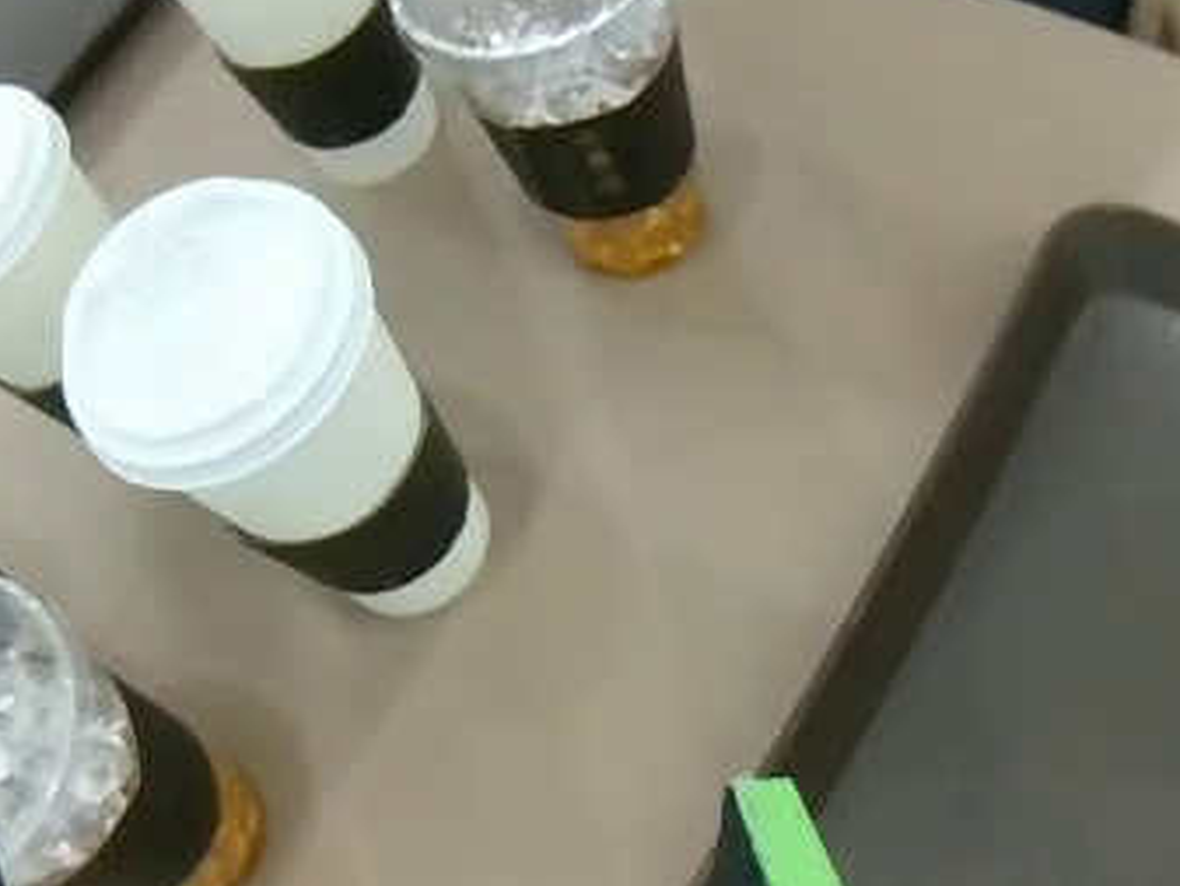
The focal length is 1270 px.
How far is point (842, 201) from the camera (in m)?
0.475
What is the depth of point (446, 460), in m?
0.402
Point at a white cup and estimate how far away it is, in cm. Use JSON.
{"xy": [236, 379], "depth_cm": 30.8}
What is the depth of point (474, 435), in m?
0.477
